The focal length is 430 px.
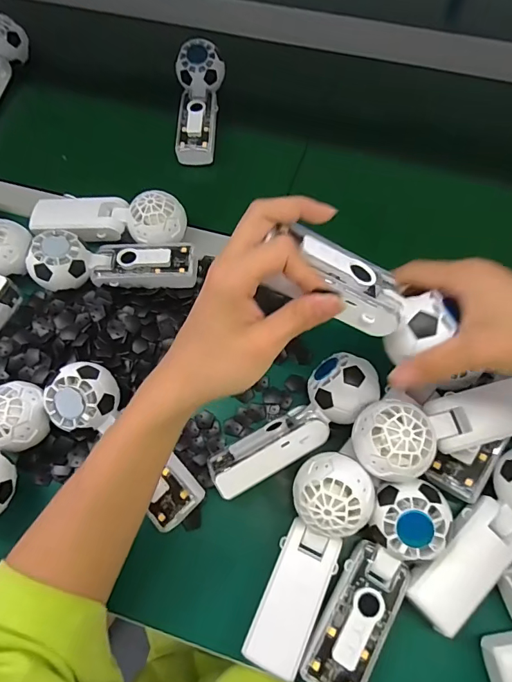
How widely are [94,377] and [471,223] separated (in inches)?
23.70

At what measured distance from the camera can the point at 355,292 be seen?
28.0cm

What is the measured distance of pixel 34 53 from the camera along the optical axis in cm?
68.4

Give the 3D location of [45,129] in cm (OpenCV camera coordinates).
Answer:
(-36.0, -36.3, 73.1)

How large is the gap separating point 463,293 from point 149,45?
83.6cm

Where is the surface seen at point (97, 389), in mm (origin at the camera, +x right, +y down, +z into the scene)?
(-140, 43, 377)

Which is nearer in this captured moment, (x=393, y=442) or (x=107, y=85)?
(x=393, y=442)

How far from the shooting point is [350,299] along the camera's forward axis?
280 millimetres

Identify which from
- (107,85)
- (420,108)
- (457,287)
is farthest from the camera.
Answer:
(107,85)

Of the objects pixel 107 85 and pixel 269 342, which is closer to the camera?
pixel 269 342

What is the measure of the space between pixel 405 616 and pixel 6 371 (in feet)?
1.430

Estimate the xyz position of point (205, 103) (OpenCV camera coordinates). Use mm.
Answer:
(-65, -305, 546)

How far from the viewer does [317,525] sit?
1.077 ft

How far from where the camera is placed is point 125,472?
28.1 cm

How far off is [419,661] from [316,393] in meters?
0.233

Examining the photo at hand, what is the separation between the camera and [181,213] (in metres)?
0.465

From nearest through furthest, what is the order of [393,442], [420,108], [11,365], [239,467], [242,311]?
[242,311] → [393,442] → [239,467] → [11,365] → [420,108]

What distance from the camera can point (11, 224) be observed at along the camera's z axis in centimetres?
46.2

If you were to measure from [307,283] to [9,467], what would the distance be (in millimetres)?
301

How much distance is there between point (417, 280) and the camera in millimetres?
302

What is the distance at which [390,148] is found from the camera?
710mm

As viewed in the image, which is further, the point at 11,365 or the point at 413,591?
the point at 11,365

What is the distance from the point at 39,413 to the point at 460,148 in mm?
705
